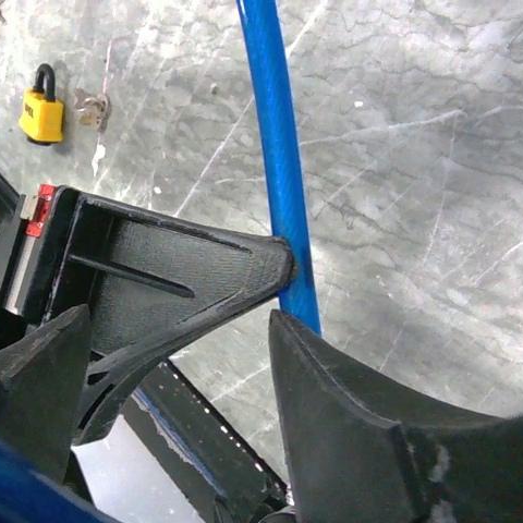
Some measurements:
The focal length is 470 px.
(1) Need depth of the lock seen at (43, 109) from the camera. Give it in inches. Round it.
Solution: Its depth is about 16 inches.
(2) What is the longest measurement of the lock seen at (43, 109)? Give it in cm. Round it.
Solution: About 7 centimetres.
